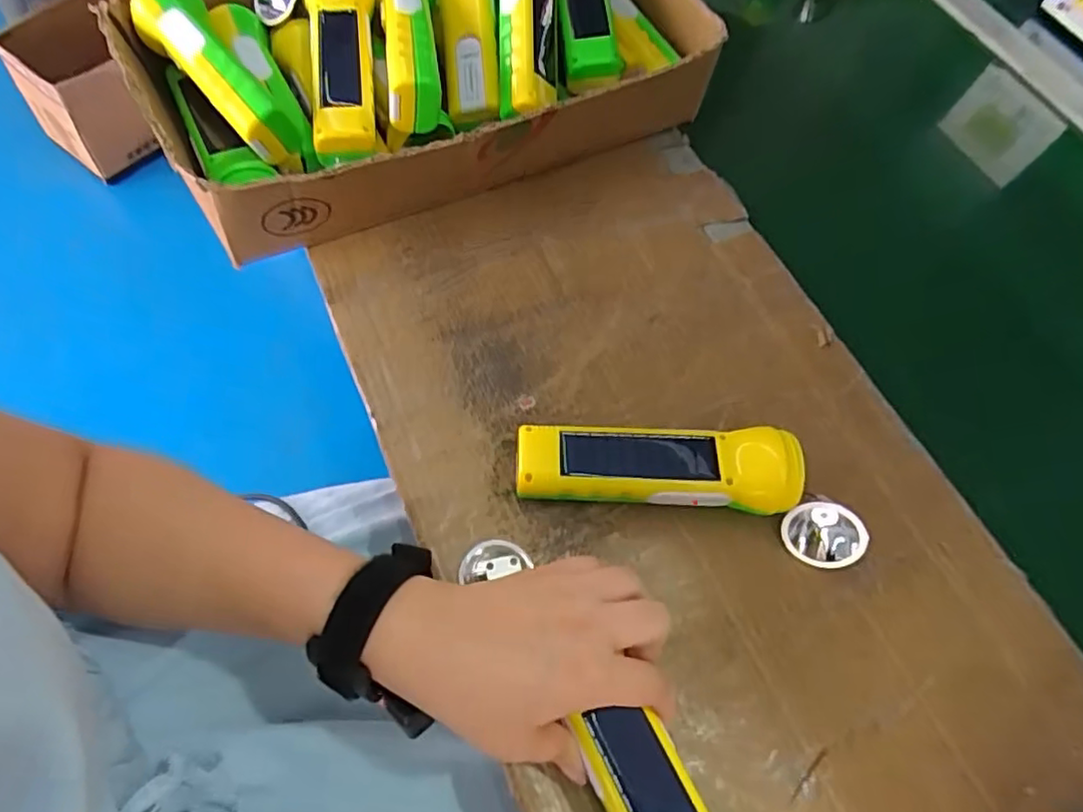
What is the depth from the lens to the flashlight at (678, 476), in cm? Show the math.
Opposite edges: (515, 469), (805, 471)
Real span parallel to the image plane ≈ 17.7 cm
Span in pixels = √((805 - 515)² + (471 - 469)²) = 290 px
Focal length ≈ 640 px
Distance from the camera = focal length × real span / span in pixels = 640 × 17.7 / 290 = 39.1 cm
